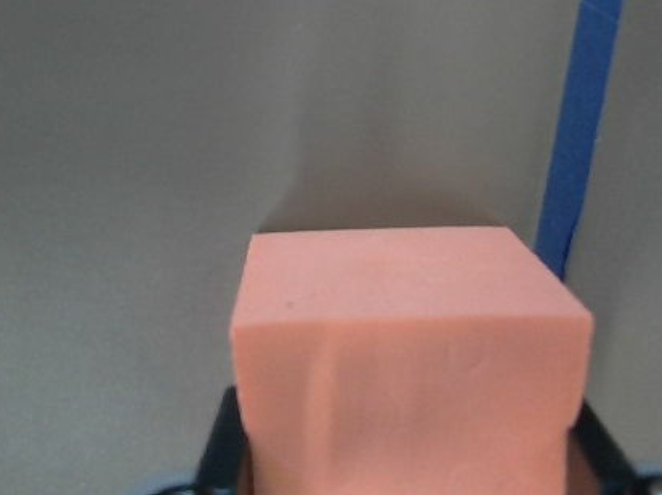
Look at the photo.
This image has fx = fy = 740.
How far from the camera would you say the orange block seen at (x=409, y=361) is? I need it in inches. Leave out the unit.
5.1

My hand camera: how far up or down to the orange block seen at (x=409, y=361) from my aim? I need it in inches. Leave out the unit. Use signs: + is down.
-1.0

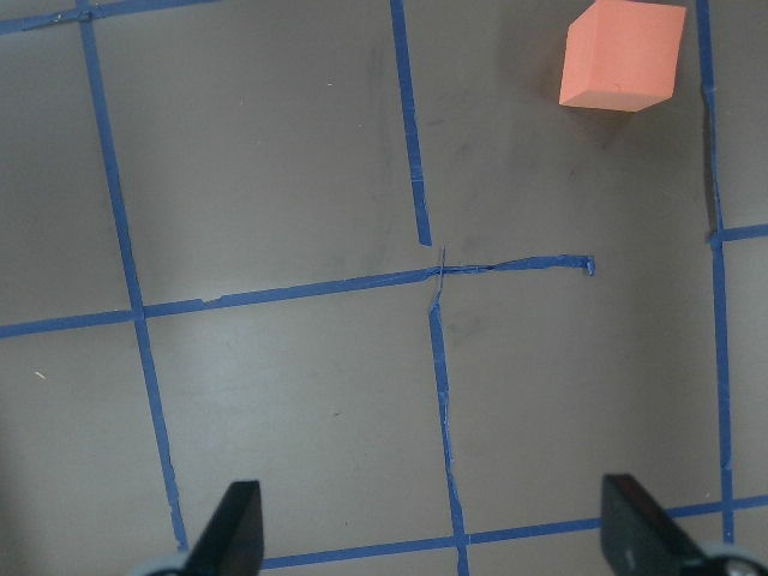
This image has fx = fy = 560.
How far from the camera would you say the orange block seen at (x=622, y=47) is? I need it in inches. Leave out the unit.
15.0

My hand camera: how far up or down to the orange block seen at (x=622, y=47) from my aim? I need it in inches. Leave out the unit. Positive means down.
-7.9

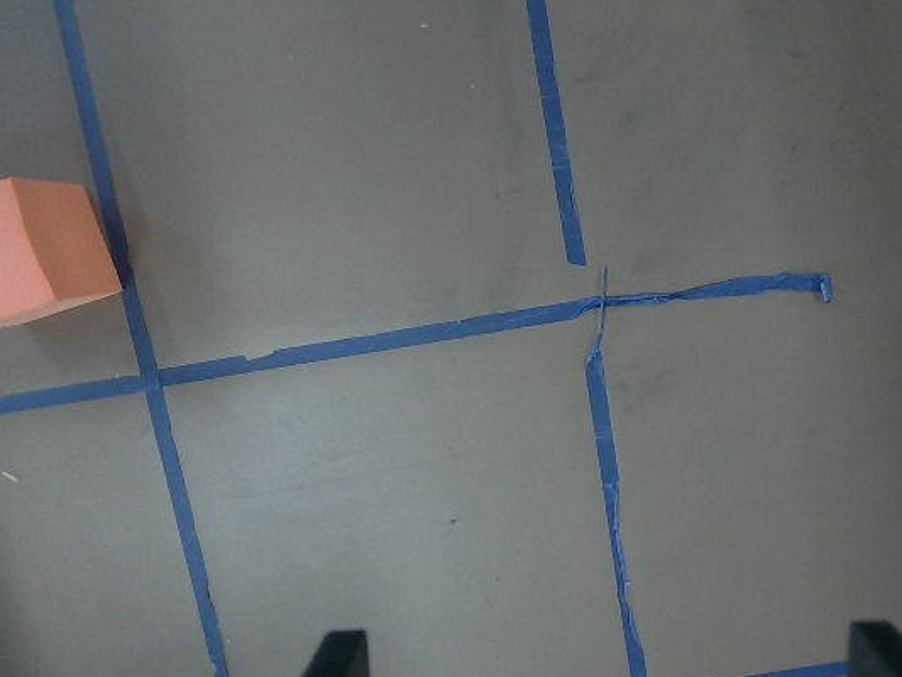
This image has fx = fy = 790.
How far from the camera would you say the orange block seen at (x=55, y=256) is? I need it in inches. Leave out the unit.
15.0

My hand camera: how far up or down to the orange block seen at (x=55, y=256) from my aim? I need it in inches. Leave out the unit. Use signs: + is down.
-3.4

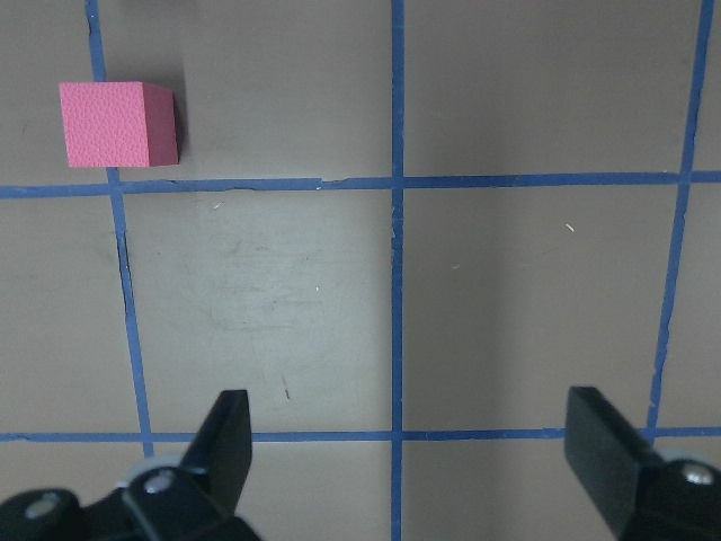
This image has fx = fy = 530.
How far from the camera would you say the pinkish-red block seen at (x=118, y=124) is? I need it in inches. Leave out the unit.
14.8

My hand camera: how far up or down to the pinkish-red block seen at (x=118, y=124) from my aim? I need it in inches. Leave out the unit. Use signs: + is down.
-3.7

